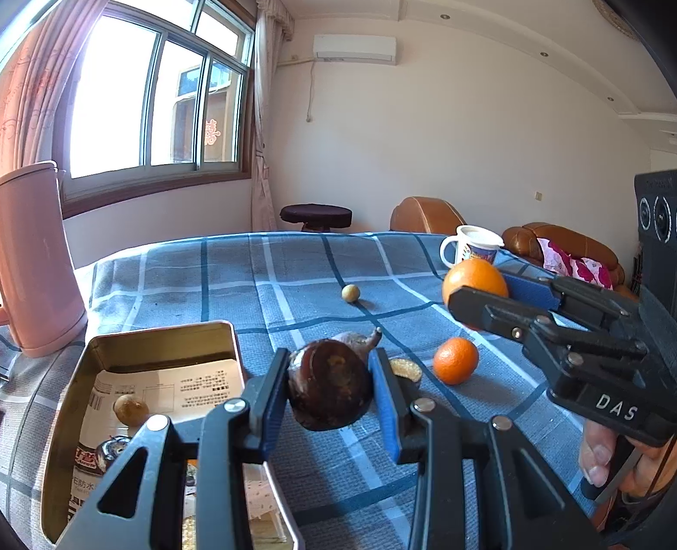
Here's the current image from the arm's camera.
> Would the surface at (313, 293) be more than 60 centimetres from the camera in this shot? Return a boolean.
false
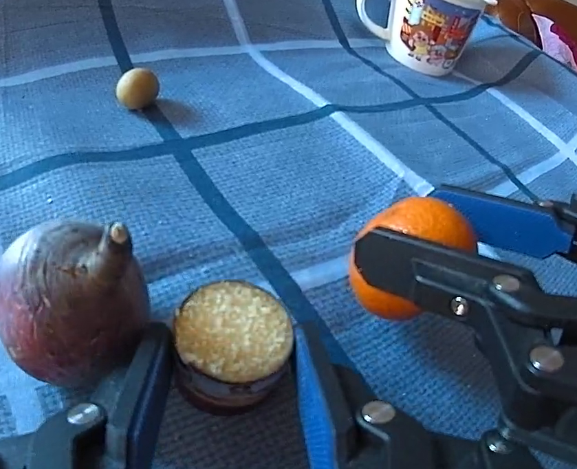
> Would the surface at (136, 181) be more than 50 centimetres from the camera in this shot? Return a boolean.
false
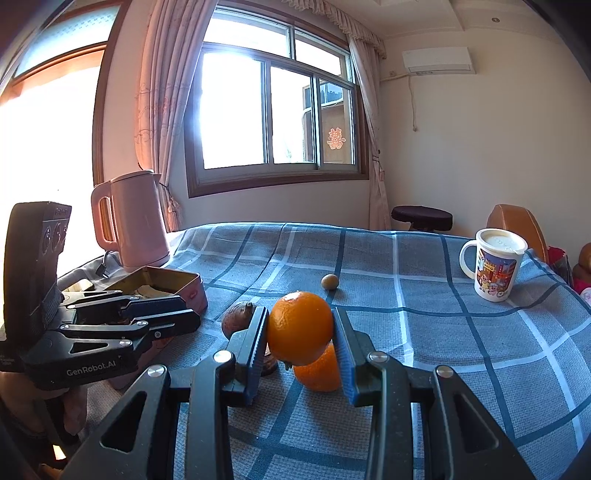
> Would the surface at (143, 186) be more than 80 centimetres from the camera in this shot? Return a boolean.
false
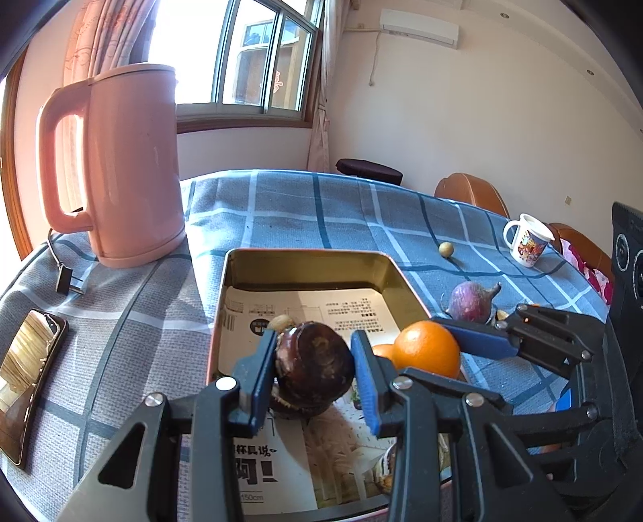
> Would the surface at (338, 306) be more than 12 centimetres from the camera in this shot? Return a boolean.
true
